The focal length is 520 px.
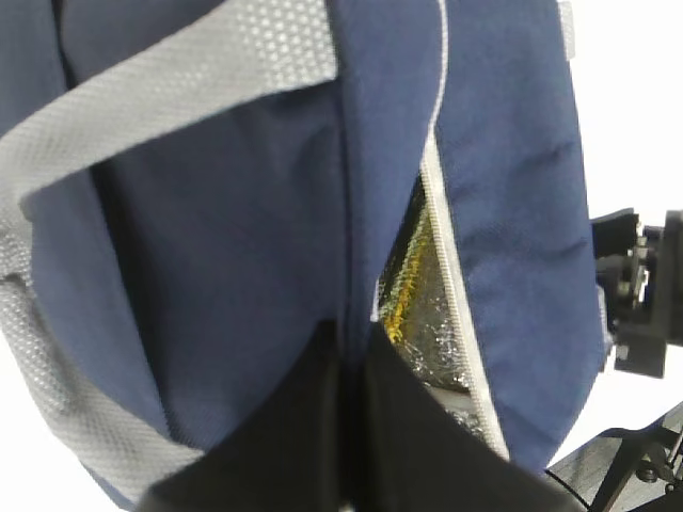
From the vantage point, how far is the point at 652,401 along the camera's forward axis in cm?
50.9

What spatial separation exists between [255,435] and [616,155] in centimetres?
46.9

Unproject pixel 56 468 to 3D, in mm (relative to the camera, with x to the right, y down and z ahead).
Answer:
(-154, 124, 286)

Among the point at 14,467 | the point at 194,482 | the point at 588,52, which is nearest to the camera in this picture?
the point at 194,482

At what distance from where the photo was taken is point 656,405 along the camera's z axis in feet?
1.69

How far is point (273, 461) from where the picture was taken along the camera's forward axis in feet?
0.21

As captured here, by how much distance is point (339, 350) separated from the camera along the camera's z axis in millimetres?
102

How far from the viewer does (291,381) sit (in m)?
0.09

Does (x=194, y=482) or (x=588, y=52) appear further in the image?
(x=588, y=52)

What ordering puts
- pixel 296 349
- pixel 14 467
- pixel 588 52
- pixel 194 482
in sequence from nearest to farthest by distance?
1. pixel 194 482
2. pixel 296 349
3. pixel 14 467
4. pixel 588 52

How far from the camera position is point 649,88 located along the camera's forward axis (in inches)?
18.17

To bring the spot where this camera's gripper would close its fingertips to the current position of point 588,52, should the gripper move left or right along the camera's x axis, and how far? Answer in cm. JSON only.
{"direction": "right", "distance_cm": 19.7}

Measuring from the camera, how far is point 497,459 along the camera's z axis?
6.8 cm

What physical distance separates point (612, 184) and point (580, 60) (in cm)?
11.0

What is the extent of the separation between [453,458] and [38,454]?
0.29m

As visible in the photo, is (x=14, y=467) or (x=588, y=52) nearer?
(x=14, y=467)

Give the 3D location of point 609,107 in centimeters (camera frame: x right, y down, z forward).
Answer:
(22.6, -11.1, 44.5)

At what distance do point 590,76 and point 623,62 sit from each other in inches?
1.57

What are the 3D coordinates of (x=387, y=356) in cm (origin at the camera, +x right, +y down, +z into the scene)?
(0.9, 2.2, 9.9)

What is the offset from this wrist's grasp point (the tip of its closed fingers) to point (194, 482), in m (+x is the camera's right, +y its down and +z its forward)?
(-0.018, -0.005, -0.062)

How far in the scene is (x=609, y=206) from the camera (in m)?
0.46

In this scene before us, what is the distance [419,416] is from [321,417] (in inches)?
0.58

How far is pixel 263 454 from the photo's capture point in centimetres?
6.6

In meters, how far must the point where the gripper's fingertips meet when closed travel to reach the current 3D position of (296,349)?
0.02

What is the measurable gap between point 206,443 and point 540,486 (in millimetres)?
110

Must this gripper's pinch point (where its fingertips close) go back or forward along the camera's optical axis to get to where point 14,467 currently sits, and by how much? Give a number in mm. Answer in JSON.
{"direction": "forward", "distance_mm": 157}
